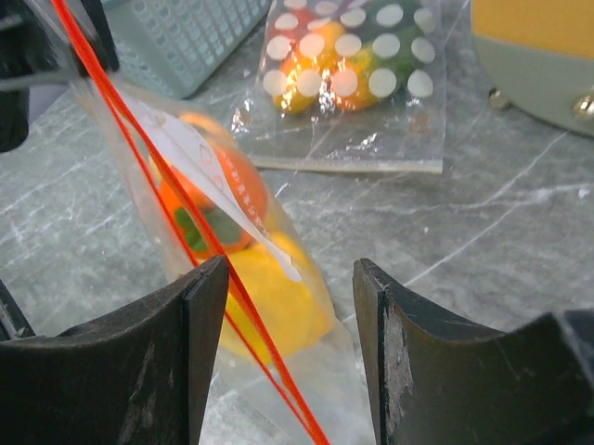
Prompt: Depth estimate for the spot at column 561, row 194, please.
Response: 33.1 cm

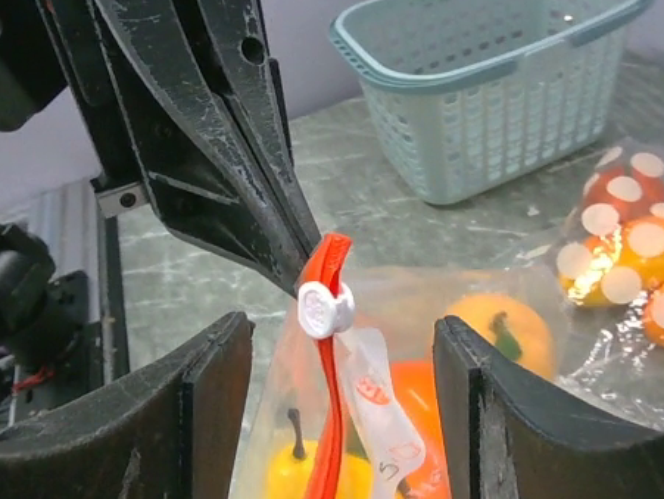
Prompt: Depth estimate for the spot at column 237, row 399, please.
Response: 12.8 cm

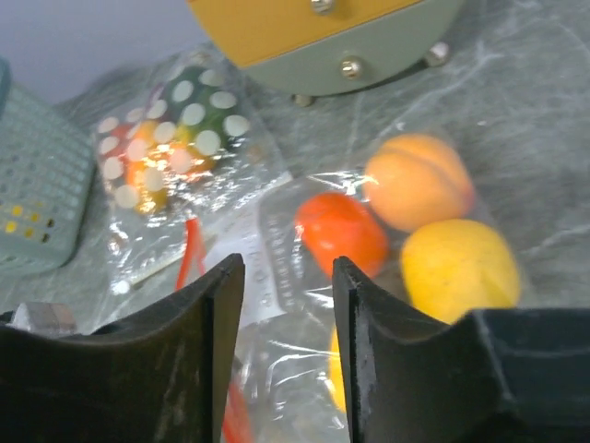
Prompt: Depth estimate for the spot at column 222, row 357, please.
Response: 10.3 cm

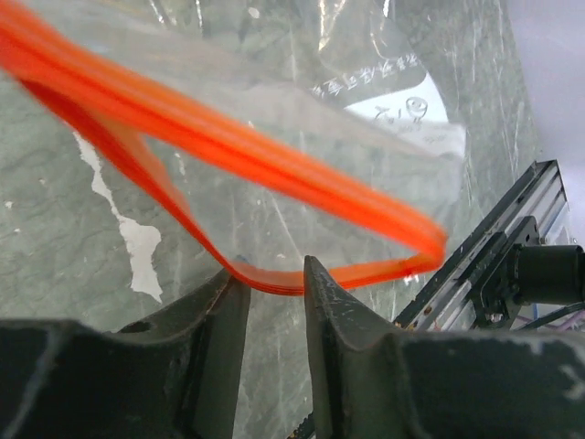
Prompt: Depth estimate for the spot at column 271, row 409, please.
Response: 18.7 cm

